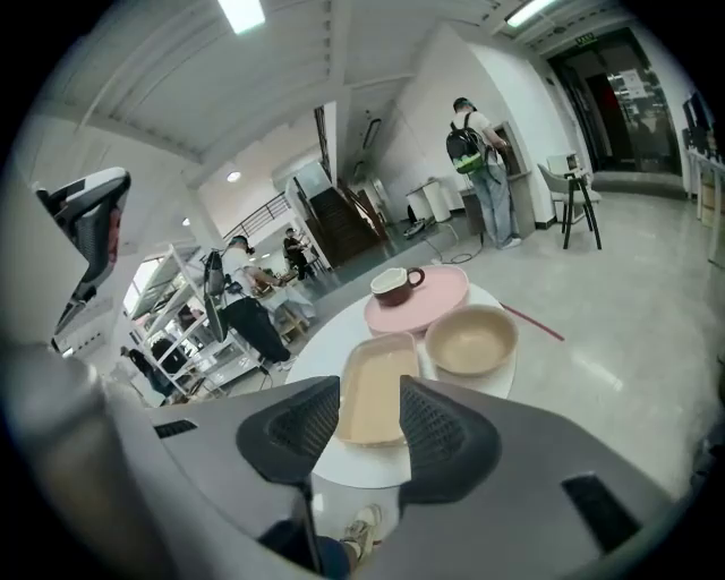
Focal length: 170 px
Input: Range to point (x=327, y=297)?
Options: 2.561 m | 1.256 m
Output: 2.561 m
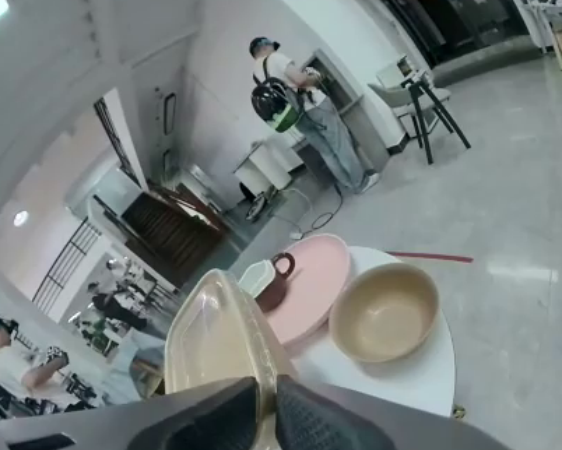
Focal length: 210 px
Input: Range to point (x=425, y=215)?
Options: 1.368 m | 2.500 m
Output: 1.368 m
